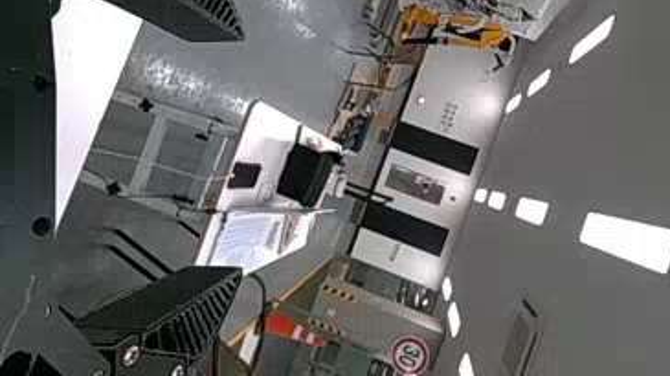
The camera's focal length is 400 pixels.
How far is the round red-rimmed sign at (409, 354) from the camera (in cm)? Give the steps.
Real size: about 44.5 cm
Endpoints: (391, 354), (428, 354)
Size in pixels = 428 - 391 = 37 px
Depth = focal length * real size / size in pixels = 400 * 44.5 / 37 = 481.1 cm
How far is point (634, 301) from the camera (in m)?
2.468
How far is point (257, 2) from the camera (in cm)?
225.6
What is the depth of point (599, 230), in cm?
319.2
